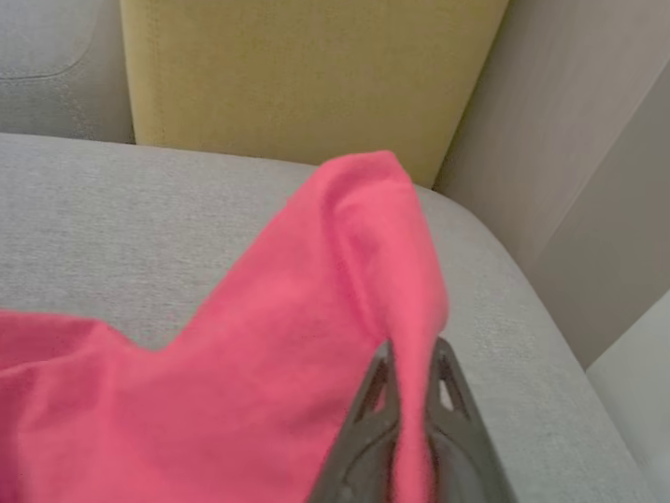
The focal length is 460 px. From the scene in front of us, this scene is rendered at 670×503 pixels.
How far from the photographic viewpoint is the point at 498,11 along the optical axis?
41.4 cm

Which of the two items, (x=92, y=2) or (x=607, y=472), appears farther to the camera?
(x=92, y=2)

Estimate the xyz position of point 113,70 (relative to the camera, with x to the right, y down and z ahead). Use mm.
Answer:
(-216, -176, 516)

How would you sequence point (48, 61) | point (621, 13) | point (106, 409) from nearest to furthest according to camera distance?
point (106, 409), point (621, 13), point (48, 61)

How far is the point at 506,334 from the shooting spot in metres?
0.279

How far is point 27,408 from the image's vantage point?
0.470 ft

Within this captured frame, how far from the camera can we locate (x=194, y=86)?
41.3cm

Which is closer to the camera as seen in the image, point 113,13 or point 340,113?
point 340,113

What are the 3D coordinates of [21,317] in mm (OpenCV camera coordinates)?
(-104, 23, 168)

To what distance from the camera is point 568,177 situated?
1.221 feet

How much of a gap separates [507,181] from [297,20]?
22.8 centimetres

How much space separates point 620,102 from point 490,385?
240mm

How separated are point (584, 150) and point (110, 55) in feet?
1.526

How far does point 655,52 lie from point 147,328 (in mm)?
357

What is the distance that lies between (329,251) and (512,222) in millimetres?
352

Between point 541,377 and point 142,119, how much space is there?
1.345 ft

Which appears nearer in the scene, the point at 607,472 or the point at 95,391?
the point at 95,391

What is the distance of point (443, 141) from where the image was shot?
1.616ft

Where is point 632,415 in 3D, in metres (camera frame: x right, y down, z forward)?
(0.389, 0.213, 0.533)

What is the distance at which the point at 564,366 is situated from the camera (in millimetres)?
275

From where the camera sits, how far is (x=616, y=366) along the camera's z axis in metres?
0.564

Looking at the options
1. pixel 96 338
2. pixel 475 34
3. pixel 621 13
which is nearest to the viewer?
pixel 96 338

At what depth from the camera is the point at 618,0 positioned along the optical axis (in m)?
0.333
